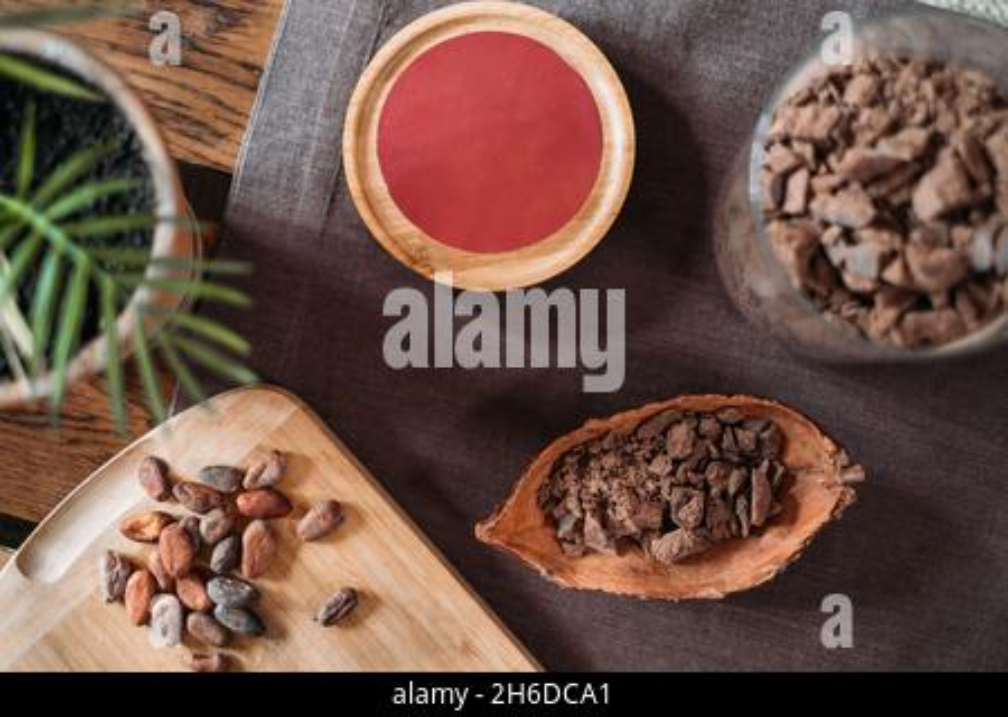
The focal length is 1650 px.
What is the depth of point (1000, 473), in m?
0.716
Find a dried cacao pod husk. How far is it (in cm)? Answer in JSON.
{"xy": [722, 556], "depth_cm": 69.8}
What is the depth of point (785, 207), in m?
0.623
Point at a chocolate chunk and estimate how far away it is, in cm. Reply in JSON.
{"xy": [944, 189], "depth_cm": 59.7}
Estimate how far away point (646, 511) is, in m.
0.690
